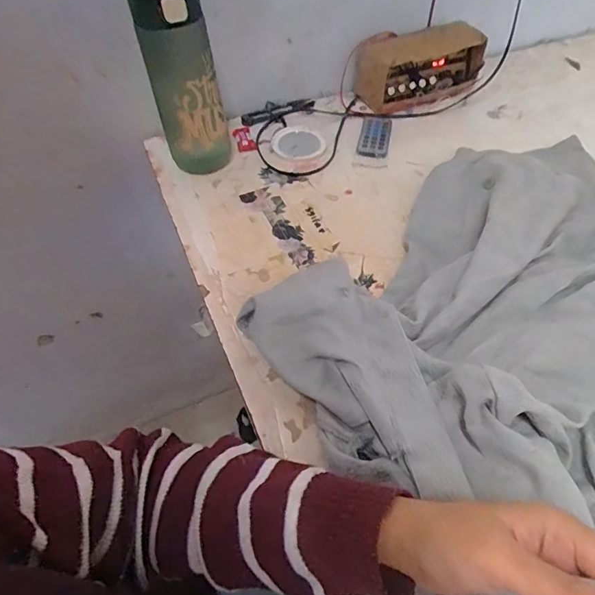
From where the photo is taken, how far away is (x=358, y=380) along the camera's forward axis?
13.55 inches

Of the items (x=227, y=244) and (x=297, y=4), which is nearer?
(x=227, y=244)

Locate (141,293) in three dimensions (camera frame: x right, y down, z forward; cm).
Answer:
(-29.4, -1.0, 85.3)

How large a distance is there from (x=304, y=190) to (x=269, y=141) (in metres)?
0.111

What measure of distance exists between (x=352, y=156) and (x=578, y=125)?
13.37 inches

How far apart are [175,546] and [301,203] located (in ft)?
1.220

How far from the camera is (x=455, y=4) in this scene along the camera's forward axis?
633mm

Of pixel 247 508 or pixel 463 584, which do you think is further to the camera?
pixel 247 508

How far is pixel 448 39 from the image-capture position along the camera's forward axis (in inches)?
24.25

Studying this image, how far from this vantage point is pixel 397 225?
0.499 m

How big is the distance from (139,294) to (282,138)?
0.433 meters

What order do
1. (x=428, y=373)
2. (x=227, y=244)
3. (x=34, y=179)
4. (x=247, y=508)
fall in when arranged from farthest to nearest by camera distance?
(x=34, y=179) > (x=227, y=244) > (x=428, y=373) > (x=247, y=508)

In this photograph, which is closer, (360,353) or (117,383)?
(360,353)

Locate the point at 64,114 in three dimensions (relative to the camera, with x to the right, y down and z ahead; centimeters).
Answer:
(-28.0, -22.2, 54.1)

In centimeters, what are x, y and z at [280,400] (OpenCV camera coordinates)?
(-1.3, 8.7, 37.8)

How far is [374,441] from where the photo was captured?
335 millimetres

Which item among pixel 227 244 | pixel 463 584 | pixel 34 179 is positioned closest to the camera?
pixel 463 584

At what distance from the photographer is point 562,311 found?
1.177ft

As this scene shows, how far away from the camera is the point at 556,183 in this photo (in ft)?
1.524

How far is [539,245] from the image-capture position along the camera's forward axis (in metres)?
0.407

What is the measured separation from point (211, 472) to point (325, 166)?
1.334ft

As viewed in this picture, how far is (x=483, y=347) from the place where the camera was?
0.351m

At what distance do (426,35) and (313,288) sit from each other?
18.81 inches
